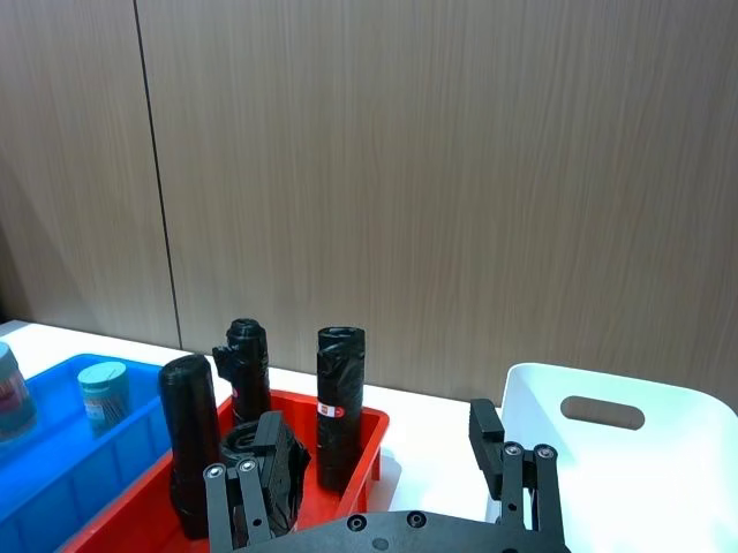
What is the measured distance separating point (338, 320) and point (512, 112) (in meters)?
0.35

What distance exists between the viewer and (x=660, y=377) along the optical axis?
1.754 ft

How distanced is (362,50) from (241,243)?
0.31 m

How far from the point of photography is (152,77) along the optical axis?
0.62 meters

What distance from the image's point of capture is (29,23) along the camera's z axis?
646 mm

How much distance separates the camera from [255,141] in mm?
601

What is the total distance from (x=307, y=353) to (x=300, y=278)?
117mm

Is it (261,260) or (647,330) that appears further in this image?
(261,260)

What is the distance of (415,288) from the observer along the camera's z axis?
59.5 cm

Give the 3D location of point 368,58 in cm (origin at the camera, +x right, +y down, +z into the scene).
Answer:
(0.2, -25.5, 52.6)

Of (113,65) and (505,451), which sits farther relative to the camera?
(113,65)

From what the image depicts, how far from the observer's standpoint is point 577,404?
1.885 feet

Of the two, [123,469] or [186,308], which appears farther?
[186,308]

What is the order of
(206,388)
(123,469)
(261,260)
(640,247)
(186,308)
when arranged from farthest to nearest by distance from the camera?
(186,308) > (261,260) > (640,247) > (123,469) > (206,388)

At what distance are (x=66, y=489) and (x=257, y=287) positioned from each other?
0.34 m

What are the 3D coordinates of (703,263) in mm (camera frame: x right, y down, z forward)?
(364, -15, 485)

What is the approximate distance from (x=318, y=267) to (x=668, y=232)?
418mm

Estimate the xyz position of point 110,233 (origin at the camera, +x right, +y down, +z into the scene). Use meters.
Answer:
(-0.410, -0.071, 0.720)

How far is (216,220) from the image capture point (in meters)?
0.66

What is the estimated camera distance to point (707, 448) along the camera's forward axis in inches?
16.66

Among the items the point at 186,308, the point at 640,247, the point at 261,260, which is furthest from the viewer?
the point at 186,308

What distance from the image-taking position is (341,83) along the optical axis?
0.54m

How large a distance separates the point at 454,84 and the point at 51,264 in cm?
72.6
